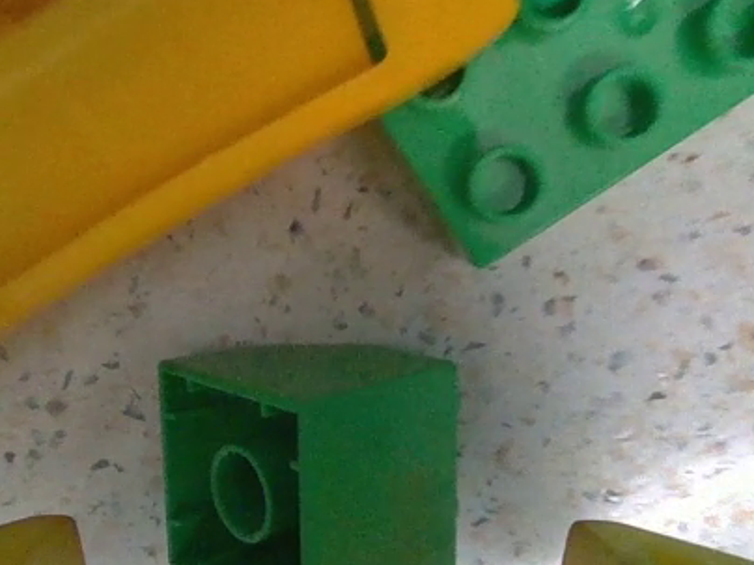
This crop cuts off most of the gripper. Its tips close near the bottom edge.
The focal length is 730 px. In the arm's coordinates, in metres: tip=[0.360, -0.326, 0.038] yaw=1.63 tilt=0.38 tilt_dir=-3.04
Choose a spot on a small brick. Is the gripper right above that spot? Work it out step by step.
Small brick: at (310, 487)
Where the gripper would land: (319, 558)
Offset right in the image: about 0.000 m
Offset up in the image: about 0.012 m
Image right, in the arm's axes = (cos(yaw), sin(yaw)) = (cos(1.63), sin(1.63)) = (-0.059, 0.998)
Image up, in the arm's axes = (-sin(yaw), cos(yaw)) = (-0.998, -0.059)
Move = offset right * image right + offset up * image up = 0.000 * (-0.059, 0.998) + 0.012 * (-0.998, -0.059) = (-0.012, -0.001) m
New position = tip + move = (0.360, -0.326) + (-0.012, -0.001) = (0.348, -0.327) m
Length of the move = sqrt((-0.012)^2 + (-0.001)^2) = 0.012 m
Lined up (within 0.02 m)? 0.012 < 0.02, so yes
